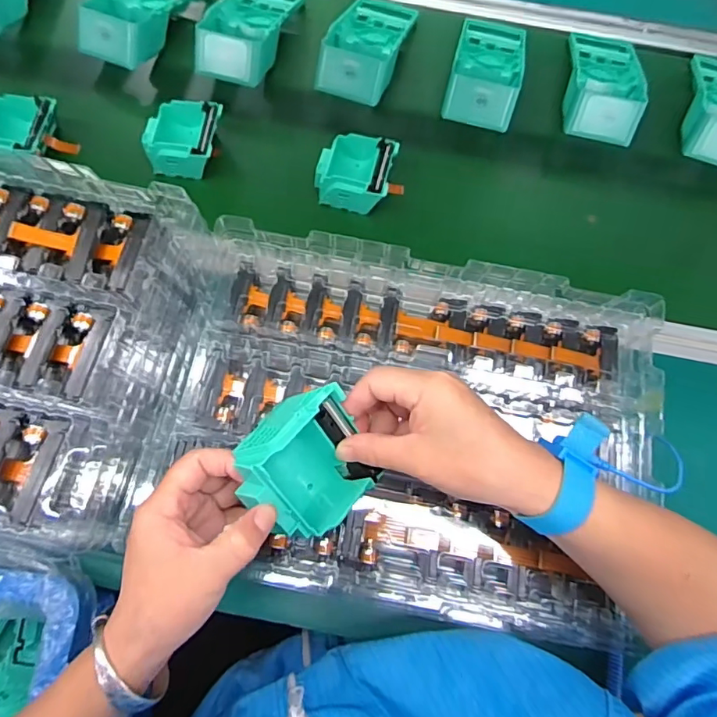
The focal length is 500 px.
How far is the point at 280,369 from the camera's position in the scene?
0.416m

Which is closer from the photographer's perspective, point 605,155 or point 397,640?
point 397,640

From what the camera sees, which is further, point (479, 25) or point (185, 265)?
point (479, 25)

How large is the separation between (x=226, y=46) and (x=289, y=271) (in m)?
0.315

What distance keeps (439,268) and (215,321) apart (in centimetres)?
19.6

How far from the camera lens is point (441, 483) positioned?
0.919 ft

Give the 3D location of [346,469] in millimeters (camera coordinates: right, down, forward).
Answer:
(-8, 74, 333)

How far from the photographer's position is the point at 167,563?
10.58 inches

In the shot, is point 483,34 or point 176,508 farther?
point 483,34

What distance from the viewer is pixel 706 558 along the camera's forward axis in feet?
0.952

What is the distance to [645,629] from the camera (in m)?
0.307

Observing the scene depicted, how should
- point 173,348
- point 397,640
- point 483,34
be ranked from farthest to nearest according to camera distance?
point 483,34, point 173,348, point 397,640

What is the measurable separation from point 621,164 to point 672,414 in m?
0.350

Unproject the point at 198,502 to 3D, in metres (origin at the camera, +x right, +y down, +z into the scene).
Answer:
(-0.097, 0.088, 0.305)

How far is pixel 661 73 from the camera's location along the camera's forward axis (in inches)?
26.46

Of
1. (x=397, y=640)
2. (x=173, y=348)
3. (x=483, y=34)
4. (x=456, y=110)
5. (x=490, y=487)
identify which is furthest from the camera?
(x=483, y=34)

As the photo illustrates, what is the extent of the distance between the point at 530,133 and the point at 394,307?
0.342m

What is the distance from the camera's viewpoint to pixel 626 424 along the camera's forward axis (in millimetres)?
401

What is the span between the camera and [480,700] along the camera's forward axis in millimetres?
280

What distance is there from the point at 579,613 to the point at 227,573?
0.253 metres

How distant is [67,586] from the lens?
0.360 m

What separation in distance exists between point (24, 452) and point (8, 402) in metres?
0.037

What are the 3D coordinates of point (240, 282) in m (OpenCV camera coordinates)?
(-0.103, -0.067, 0.440)
